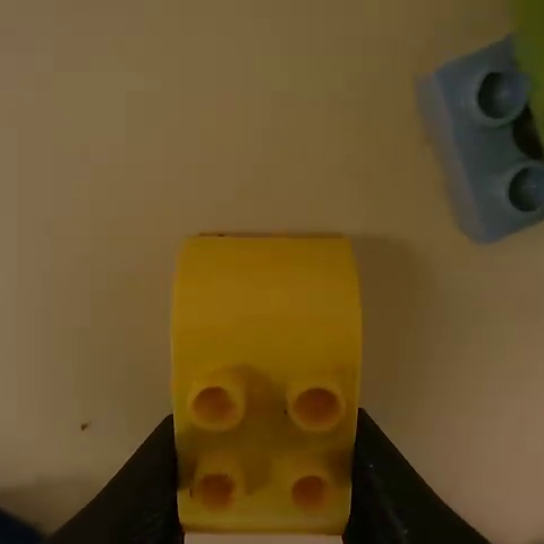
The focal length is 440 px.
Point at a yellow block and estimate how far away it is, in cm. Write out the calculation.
Location: (266, 297)
Endpoints: (171, 384), (359, 384)
Apparent span = 359 - 171 = 188 px
Real span: about 3.1 cm
Depth = focal length * real span / apparent span = 440 * 3.1 / 188 = 7.3 cm
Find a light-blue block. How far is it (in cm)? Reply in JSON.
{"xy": [492, 143], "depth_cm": 8.3}
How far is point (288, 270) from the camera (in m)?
0.076
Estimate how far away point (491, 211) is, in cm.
8.6
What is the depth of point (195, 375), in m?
0.073
